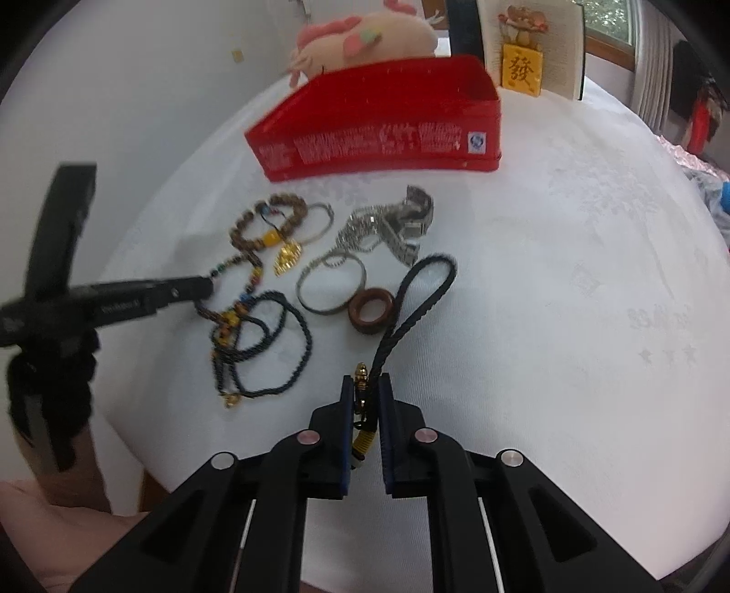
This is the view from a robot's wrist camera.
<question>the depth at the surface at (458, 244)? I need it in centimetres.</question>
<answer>17.9</answer>
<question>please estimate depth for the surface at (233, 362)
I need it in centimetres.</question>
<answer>17.7</answer>
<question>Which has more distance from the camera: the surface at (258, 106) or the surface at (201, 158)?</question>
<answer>surface at (258, 106)</answer>
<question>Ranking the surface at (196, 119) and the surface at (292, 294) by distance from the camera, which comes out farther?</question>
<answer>surface at (196, 119)</answer>
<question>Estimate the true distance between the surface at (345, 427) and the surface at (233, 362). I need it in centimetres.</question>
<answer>12.4</answer>
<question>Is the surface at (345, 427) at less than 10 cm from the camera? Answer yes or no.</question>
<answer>yes</answer>
